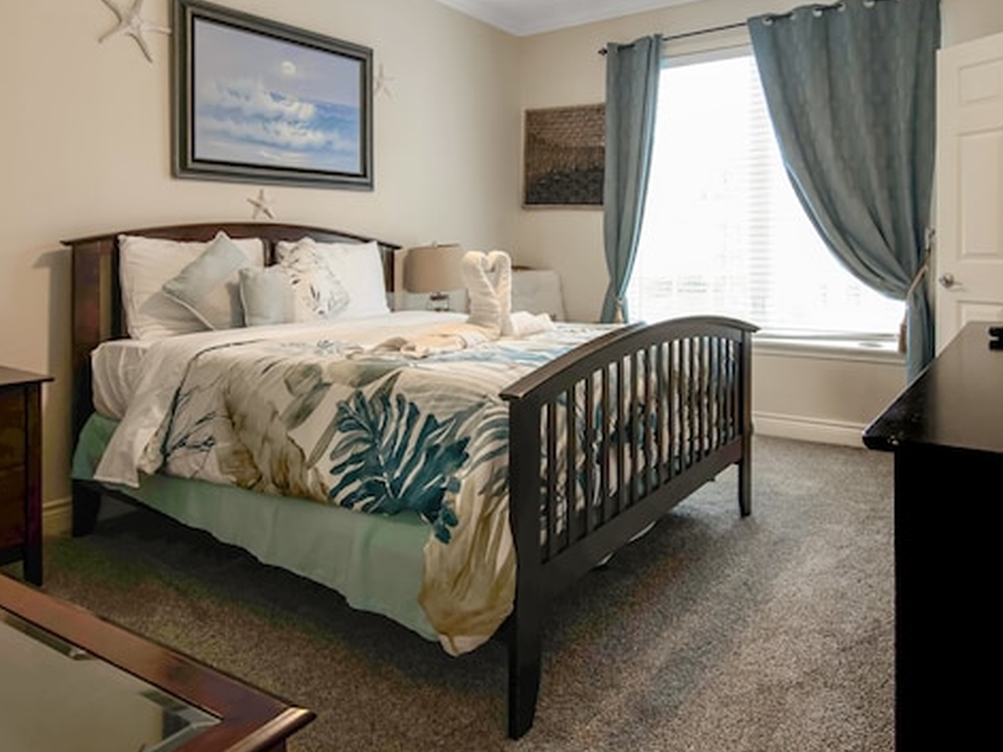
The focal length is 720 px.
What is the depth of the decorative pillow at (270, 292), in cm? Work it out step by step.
Opposite edges: (267, 266), (267, 326)
Actual size: about 23.9 cm
Size in pixels = 326 - 266 = 60 px
Distance = focal length * actual size / size in pixels = 720 * 23.9 / 60 = 286.8 cm
